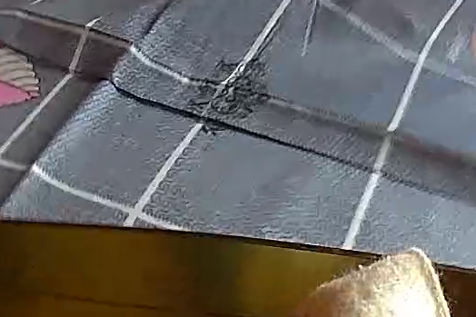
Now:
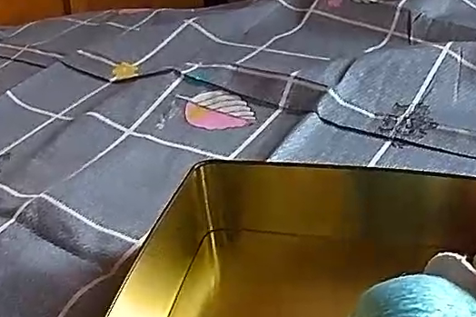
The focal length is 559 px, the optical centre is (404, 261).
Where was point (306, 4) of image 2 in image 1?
out of view
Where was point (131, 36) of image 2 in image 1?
out of view
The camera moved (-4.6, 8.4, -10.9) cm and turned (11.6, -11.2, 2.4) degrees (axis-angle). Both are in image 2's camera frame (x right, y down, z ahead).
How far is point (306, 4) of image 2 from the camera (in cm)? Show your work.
Same point in image 1: out of view, so can't triangulate
Estimated depth ≈ 63.5 cm
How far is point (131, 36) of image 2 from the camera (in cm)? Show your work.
Same point in image 1: out of view, so can't triangulate
Estimated depth ≈ 56.8 cm
